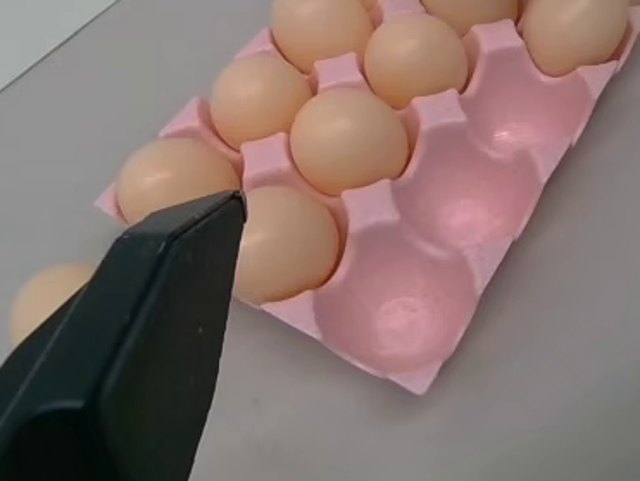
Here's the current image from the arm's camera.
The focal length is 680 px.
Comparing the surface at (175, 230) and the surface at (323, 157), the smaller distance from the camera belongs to the surface at (175, 230).
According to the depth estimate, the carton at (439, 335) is 20.9 cm from the camera.
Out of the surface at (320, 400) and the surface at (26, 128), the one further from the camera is the surface at (26, 128).
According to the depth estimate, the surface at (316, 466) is 20.6 cm from the camera.
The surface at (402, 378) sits 19.2 cm from the camera.
